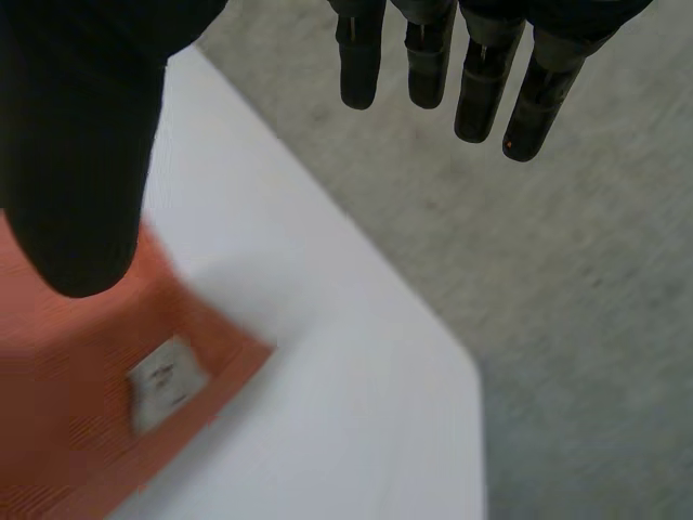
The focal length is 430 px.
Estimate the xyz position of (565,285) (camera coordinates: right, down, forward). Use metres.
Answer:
(0.314, 0.041, 0.598)

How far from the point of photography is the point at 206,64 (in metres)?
0.620

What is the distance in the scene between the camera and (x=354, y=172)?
63.0 cm

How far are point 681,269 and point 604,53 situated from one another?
0.293 m

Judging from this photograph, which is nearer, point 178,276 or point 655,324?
point 178,276

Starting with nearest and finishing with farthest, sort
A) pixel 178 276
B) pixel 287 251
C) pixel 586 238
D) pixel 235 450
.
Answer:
pixel 235 450 → pixel 178 276 → pixel 287 251 → pixel 586 238

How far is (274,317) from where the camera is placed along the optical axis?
0.372 m

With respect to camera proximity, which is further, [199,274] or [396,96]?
[396,96]

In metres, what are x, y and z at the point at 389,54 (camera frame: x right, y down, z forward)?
(0.062, -0.270, 0.569)

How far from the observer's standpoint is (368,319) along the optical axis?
0.491 metres

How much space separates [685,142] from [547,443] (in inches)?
18.73

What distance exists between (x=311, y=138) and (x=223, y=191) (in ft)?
0.777

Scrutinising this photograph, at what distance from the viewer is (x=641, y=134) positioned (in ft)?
1.703

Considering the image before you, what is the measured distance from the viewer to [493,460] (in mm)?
712

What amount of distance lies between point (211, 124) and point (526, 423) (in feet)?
2.099

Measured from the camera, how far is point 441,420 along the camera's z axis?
46.7cm

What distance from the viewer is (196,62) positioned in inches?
23.41

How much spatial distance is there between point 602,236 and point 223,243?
19.27 inches

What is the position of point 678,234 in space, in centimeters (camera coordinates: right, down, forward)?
(43.0, -2.8, 54.1)

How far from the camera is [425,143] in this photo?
0.591 metres

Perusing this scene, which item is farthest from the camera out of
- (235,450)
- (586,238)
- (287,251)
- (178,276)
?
(586,238)

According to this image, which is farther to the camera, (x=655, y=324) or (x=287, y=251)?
(x=655, y=324)

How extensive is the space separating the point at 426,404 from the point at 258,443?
0.244 m
